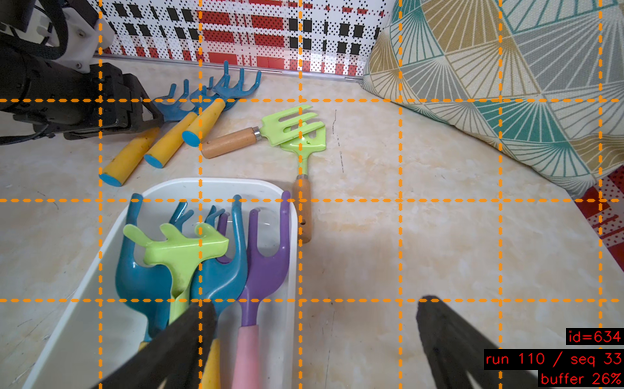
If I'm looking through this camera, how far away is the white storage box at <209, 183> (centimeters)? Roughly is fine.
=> 23 cm
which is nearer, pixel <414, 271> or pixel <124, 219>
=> pixel <124, 219>
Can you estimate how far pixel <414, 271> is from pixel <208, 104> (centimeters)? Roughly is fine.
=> 40 cm
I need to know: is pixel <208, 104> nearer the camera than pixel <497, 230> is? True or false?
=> false
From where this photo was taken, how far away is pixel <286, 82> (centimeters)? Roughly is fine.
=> 47 cm
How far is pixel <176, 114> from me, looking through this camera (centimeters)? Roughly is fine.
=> 37 cm
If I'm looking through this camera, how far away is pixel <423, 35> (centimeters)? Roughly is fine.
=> 32 cm
